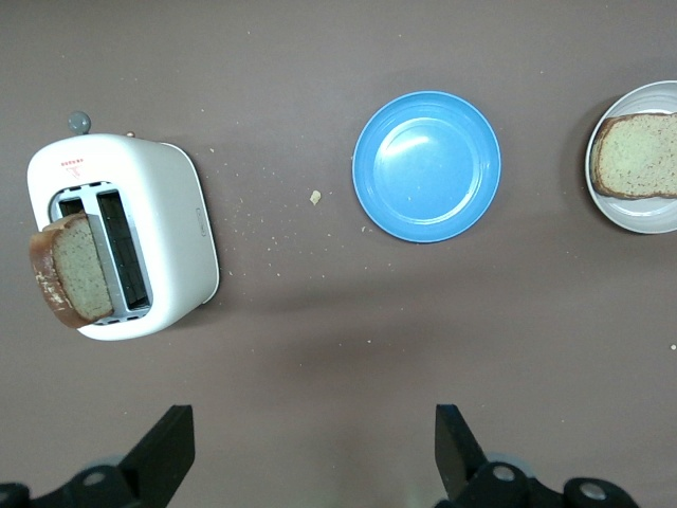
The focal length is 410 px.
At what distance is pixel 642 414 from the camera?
0.626 metres

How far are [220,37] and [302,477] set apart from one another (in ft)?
2.192

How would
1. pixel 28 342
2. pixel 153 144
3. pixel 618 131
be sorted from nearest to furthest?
pixel 153 144 → pixel 618 131 → pixel 28 342

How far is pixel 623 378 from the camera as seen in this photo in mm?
618

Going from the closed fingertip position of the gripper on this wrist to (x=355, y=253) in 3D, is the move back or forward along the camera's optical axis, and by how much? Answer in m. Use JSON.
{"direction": "forward", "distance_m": 0.430}

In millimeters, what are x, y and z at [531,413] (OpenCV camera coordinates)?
(294, 240, 630)

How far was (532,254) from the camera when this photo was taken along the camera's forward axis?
590mm

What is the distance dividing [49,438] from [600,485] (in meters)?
0.807

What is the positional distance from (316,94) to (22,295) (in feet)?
1.743

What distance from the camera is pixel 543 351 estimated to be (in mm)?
613

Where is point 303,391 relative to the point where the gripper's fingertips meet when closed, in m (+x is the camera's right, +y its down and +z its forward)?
(-0.050, 0.142, 0.467)

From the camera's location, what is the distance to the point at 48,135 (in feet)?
1.884

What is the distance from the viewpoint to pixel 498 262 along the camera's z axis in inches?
23.34

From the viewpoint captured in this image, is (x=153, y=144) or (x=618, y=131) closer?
(x=153, y=144)

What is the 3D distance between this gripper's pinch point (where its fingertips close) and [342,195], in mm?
443

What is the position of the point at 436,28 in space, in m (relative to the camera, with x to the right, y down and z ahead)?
(0.126, -0.307, 0.542)

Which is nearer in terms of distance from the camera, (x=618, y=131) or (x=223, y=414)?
(x=618, y=131)

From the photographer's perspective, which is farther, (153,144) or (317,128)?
(317,128)

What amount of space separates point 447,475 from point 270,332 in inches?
19.98

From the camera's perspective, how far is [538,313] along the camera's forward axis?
23.78 inches

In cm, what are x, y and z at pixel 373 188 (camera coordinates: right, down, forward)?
(4.4, -9.6, 56.7)

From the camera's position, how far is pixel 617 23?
53.8 centimetres

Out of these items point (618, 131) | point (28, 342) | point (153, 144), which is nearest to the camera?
point (153, 144)

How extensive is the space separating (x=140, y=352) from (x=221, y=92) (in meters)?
0.405

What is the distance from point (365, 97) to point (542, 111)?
0.797 feet

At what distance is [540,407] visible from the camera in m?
0.628

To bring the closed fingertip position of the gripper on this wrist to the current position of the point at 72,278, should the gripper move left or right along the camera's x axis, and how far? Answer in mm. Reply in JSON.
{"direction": "left", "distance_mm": 246}
